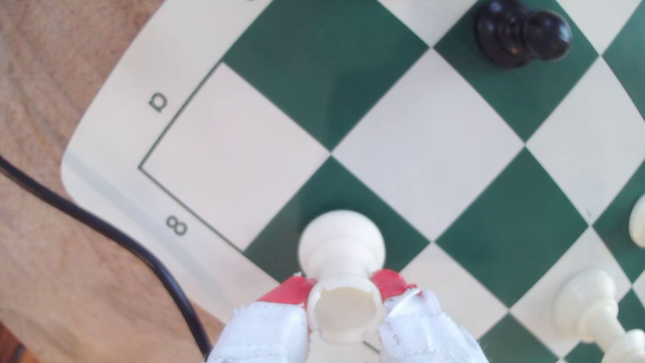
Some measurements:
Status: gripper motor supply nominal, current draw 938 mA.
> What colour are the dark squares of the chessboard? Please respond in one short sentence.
The dark squares are green.
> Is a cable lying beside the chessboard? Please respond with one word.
Yes
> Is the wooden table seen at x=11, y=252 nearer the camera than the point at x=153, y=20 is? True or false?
false
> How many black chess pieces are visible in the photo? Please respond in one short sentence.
There is one black chess piece visible.
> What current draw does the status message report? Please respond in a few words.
938 mA
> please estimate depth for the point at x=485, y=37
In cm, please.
roughly 11 cm
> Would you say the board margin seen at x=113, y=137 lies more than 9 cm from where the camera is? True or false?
true
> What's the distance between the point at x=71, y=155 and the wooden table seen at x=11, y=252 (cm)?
roughly 5 cm
